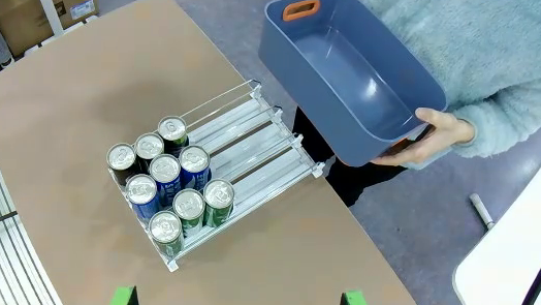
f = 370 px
| length (the cans) (millimeters) | 72 |
| gripper opening for the cans (millimeters) | 41 |
| the cans distance from lens (millimeters) | 618 |
| range to the bin (millimeters) | 613 |
| est. distance the dispenser @ (258, 141) to the cans @ (166, 190) (millimeters) | 267 |
